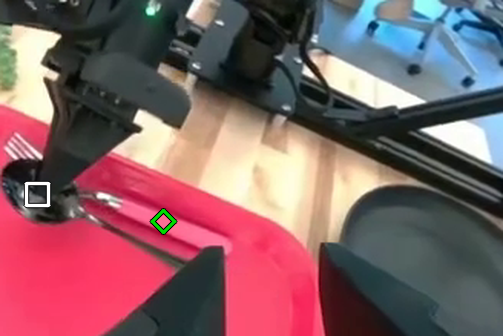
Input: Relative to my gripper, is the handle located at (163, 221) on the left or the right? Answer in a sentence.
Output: The answer is left.
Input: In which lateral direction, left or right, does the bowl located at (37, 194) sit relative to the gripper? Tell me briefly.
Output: left
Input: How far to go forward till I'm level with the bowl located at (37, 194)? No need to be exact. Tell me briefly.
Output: Around 20 centimeters forward.
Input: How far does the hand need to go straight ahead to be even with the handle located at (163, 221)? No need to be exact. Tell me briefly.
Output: Approx. 27 centimeters.
